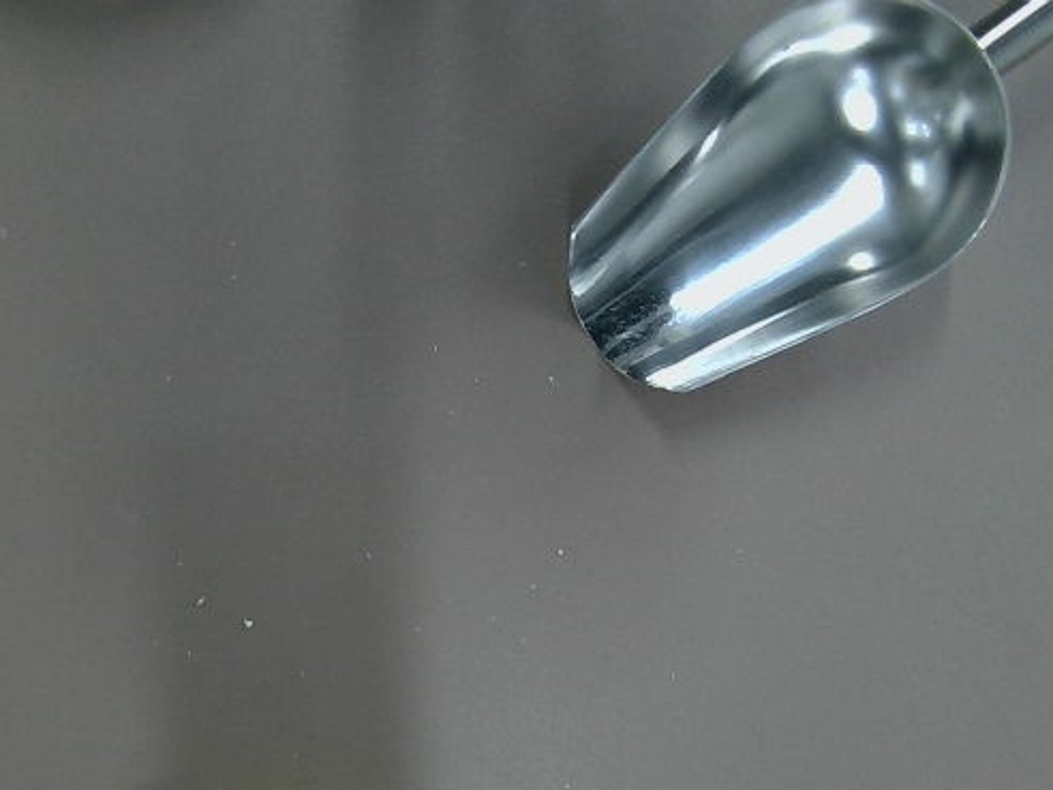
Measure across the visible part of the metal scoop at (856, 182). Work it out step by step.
Real span ≈ 9.5 cm
Opposite edges: (734, 55), (938, 268)
Apparent span = √((938 - 734)² + (268 - 55)²) = 295 px
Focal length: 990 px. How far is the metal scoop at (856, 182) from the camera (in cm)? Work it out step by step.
Distance from the camera = focal length · real span / apparent span = 990 · 9.5 / 295 = 31.9 cm
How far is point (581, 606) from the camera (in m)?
0.362
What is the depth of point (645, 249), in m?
0.336
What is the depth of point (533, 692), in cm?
36.3
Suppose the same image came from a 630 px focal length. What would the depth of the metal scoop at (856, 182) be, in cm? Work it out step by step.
Distance from the camera = focal length · real span / apparent span = 630 · 9.5 / 295 = 20.3 cm
